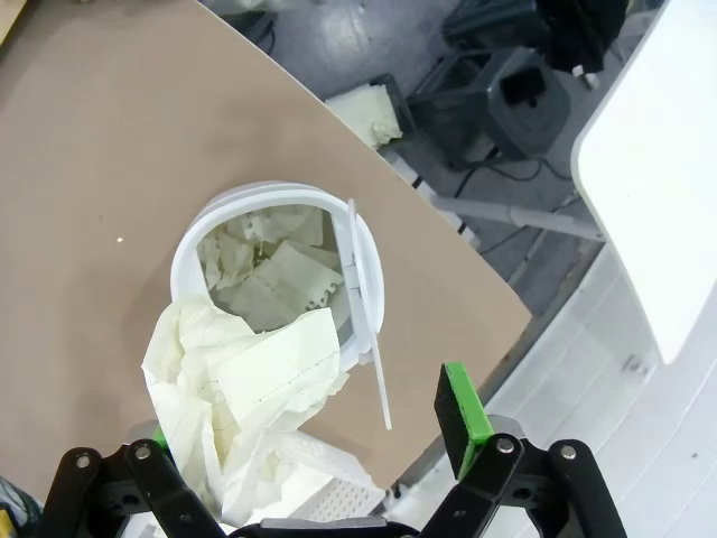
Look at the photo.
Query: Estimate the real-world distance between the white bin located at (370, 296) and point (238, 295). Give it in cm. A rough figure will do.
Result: about 12 centimeters
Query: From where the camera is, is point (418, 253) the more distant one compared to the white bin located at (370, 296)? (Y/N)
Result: Y
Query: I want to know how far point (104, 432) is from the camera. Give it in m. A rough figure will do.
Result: about 0.37 meters
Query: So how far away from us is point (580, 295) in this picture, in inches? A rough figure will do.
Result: about 63 inches
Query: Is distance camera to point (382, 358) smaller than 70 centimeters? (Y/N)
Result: Y
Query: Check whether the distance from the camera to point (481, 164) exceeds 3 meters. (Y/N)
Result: N
